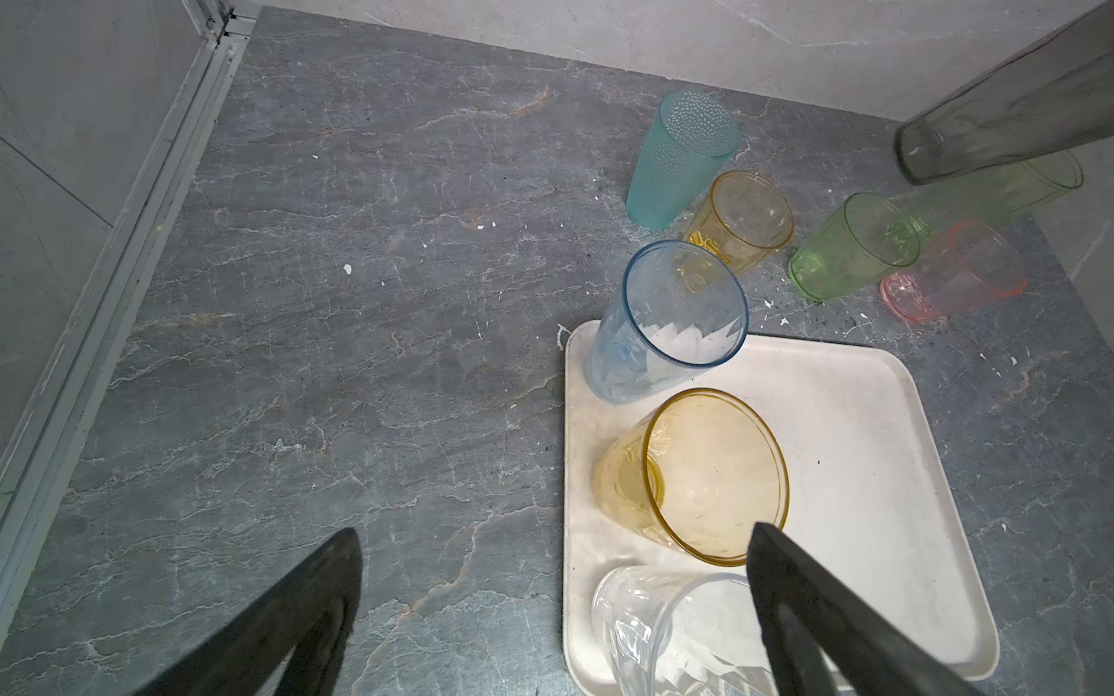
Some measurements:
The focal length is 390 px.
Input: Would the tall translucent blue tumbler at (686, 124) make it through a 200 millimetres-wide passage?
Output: yes
